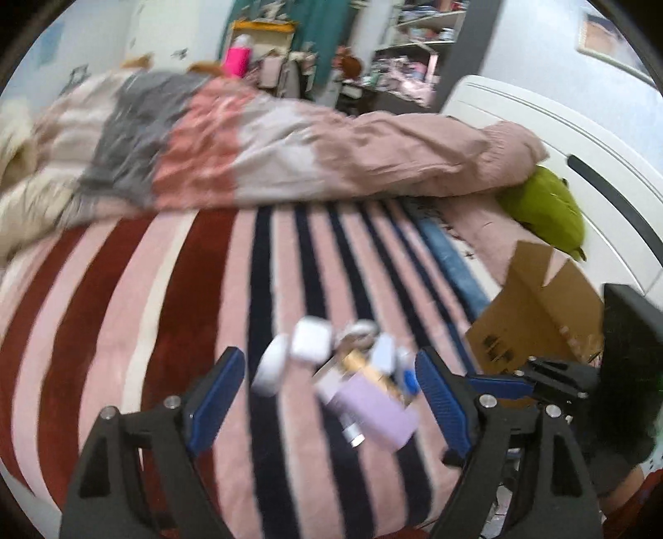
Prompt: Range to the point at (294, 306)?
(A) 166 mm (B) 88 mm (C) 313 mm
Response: C

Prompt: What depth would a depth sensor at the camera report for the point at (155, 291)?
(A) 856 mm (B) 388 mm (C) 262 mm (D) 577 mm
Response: C

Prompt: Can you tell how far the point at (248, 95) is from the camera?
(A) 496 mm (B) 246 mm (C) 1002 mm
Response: A

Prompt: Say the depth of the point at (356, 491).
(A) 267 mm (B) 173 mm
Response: B

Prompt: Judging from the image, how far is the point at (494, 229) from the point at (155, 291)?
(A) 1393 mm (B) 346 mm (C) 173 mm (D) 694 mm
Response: D

